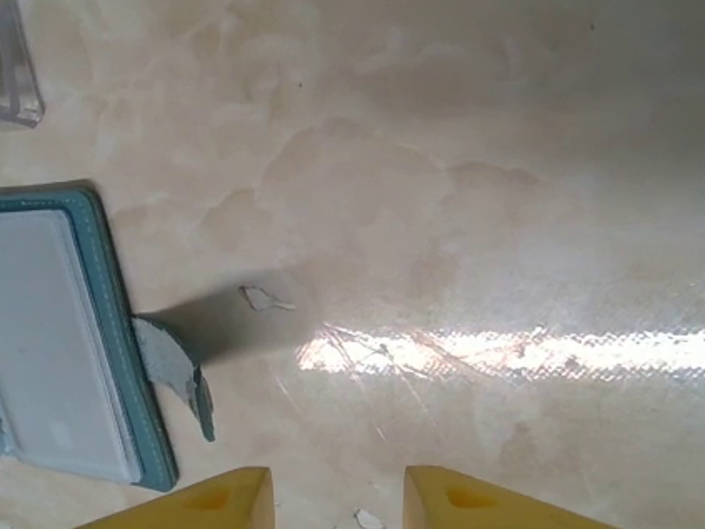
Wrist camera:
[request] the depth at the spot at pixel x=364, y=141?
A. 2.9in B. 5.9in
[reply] B.
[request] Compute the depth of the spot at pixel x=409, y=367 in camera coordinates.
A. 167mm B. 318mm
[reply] A.
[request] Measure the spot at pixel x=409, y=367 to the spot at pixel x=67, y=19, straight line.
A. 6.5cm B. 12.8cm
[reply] B.
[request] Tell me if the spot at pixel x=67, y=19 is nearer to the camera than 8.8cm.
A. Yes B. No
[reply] B.
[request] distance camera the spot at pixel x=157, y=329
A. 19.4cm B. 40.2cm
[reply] A.
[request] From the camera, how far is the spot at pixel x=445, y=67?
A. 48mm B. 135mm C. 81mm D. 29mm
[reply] B.
